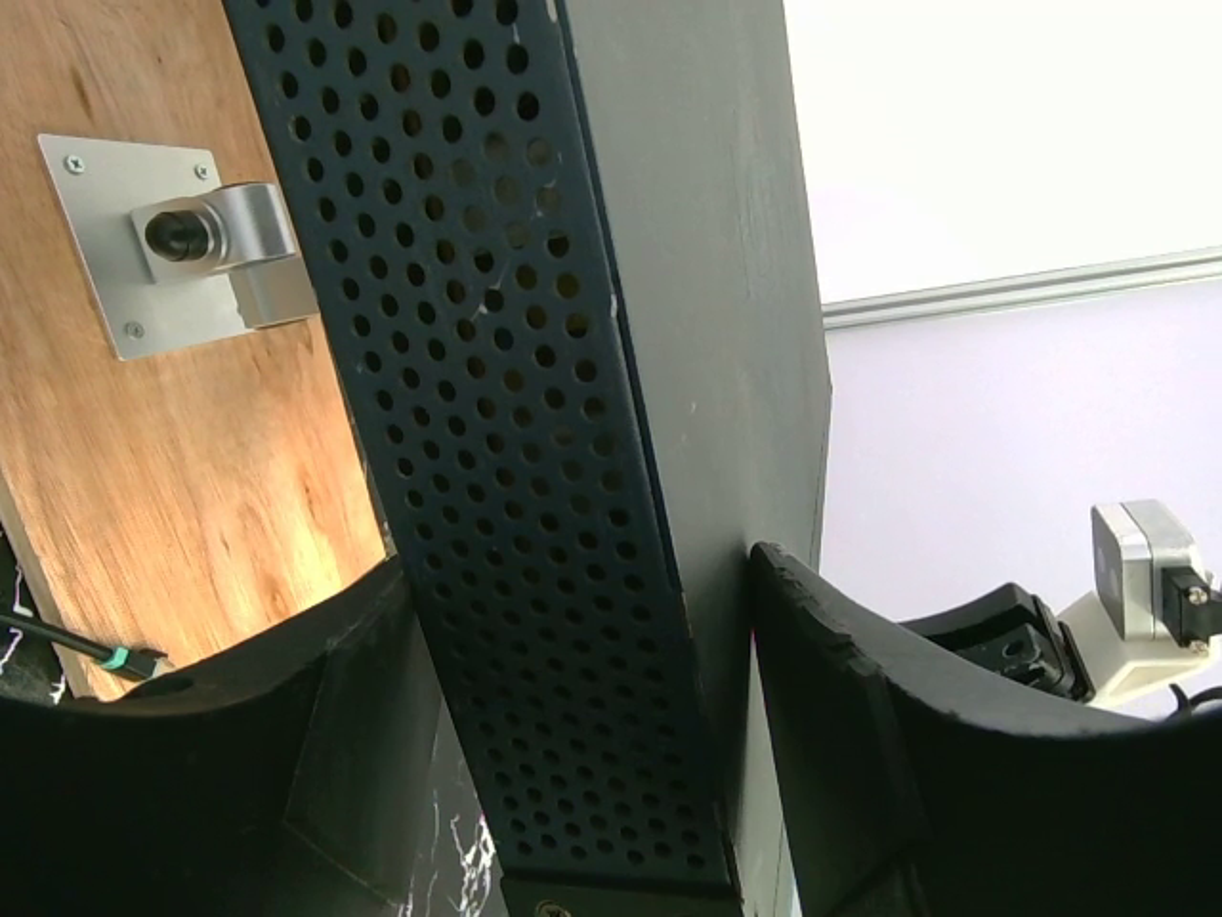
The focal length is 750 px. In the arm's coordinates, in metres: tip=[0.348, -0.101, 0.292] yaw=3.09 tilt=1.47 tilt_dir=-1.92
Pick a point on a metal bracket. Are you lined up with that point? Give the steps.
Metal bracket: pixel (235, 277)
Going straight down, the gripper lands at: (604, 561)
Error right in the picture: about 0.084 m, ignoring height (the point only appears left of the landing spot because of the viewpoint)
Error up in the picture: about 0.179 m
Picture right, in the arm's axes = (cos(yaw), sin(yaw)) = (cos(3.09), sin(3.09)) = (-0.999, 0.052)
Picture up, in the arm's axes = (-sin(yaw), cos(yaw)) = (-0.052, -0.999)
Move = error right * picture right + error up * picture up = 0.084 * (-0.999, 0.052) + 0.179 * (-0.052, -0.999) = (-0.093, -0.174) m
Target = tip + move = (0.348, -0.101) + (-0.093, -0.174) = (0.255, -0.275) m
Distance to move = sqrt((-0.093)^2 + (-0.174)^2) = 0.197 m
Lined up (within 0.02 m)? 0.197 >= 0.02, so no
